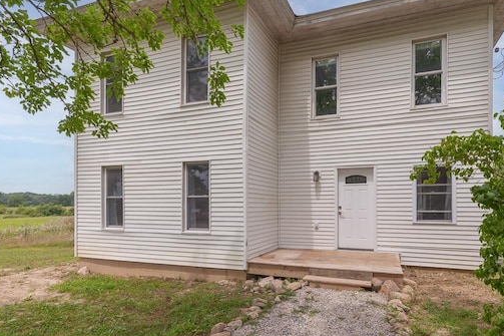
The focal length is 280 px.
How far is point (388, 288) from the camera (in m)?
4.461
